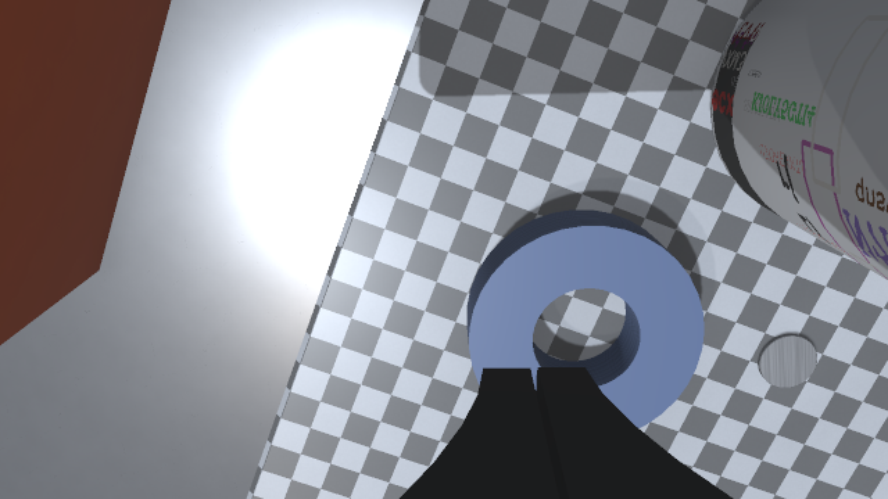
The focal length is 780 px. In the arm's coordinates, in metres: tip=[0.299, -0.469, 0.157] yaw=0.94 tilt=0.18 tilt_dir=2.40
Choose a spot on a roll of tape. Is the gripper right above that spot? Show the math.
Roll of tape: at (600, 261)
Going straight down, the gripper lands at: (479, 192)
Error right in the image ≈ 0.034 m
Error up in the image ≈ -0.016 m
Image right, in the arm's axes = (cos(yaw), sin(yaw)) = (cos(0.94), sin(0.94)) = (0.590, 0.808)
Image up, in the arm's axes = (-sin(yaw), cos(yaw)) = (-0.808, 0.590)
Move = error right × image right + error up × image up = 0.034 × (0.590, 0.808) + (-0.016) × (-0.808, 0.590) = (0.033, 0.018) m
Target = tip + move = (0.299, -0.469) + (0.033, 0.018) = (0.332, -0.451) m
Length of the move = √(0.033² + 0.018²) = 0.038 m
Lined up (within 0.02 m)? 0.038 ≥ 0.02, so no
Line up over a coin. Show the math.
Coin: at (787, 361)
Going straight down, the gripper lands at: (479, 192)
Error right in the image ≈ 0.099 m
Error up in the image ≈ -0.058 m
Image right, in the arm's axes = (cos(yaw), sin(yaw)) = (cos(0.94), sin(0.94)) = (0.590, 0.808)
Image up, in the arm's axes = (-sin(yaw), cos(yaw)) = (-0.808, 0.590)
Move = error right × image right + error up × image up = 0.099 × (0.590, 0.808) + (-0.058) × (-0.808, 0.590) = (0.105, 0.046) m
Target = tip + move = (0.299, -0.469) + (0.105, 0.046) = (0.404, -0.423) m
Length of the move = √(0.105² + 0.046²) = 0.115 m
Lined up before moving (within 0.02 m)? 0.115 ≥ 0.02, so no
